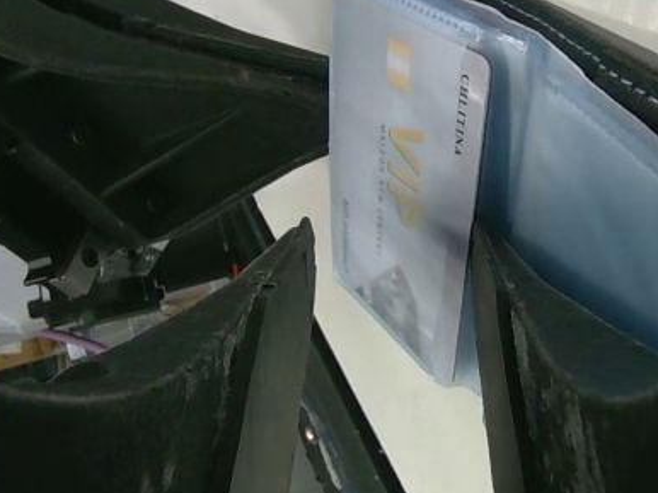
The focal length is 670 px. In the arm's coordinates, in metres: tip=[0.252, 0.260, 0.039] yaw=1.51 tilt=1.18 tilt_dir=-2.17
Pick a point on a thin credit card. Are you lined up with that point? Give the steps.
Thin credit card: at (408, 86)
Spot straight below the gripper: (421, 235)
Error right in the picture ≈ -0.003 m
Error up in the picture ≈ 0.035 m
Picture right, in the arm's axes = (cos(yaw), sin(yaw)) = (cos(1.51), sin(1.51)) = (0.061, 0.998)
Picture up, in the arm's axes = (-sin(yaw), cos(yaw)) = (-0.998, 0.061)
Move = error right × picture right + error up × picture up = -0.003 × (0.061, 0.998) + 0.035 × (-0.998, 0.061) = (-0.035, -0.001) m
Target = tip + move = (0.252, 0.260) + (-0.035, -0.001) = (0.217, 0.259) m
Length of the move = √((-0.035)² + (-0.001)²) = 0.035 m
Lined up (within 0.02 m)? 0.035 ≥ 0.02, so no
